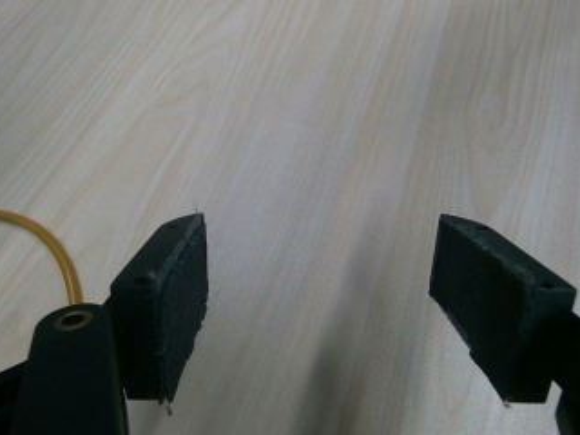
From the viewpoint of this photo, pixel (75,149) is 22.3 cm away.
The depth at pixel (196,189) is 20.0 cm.
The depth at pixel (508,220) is 17.4 cm.
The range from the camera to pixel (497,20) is 23.1 cm.
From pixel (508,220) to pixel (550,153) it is 4.4 cm.
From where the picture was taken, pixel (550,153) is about 18.7 cm away.
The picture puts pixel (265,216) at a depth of 18.9 cm.
